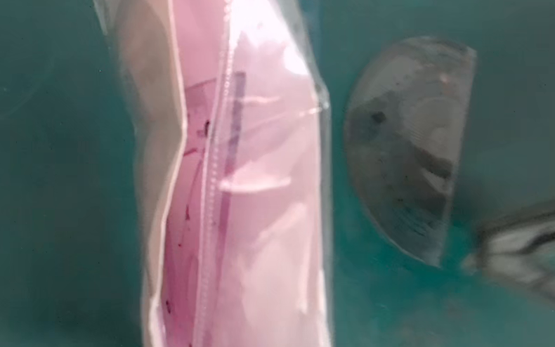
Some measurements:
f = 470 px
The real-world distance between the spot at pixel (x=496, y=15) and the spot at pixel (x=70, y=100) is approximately 20.5 cm.
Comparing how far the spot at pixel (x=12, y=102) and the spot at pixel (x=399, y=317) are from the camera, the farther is the spot at pixel (x=399, y=317).
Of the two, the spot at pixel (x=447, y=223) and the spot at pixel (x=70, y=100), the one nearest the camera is the spot at pixel (x=70, y=100).
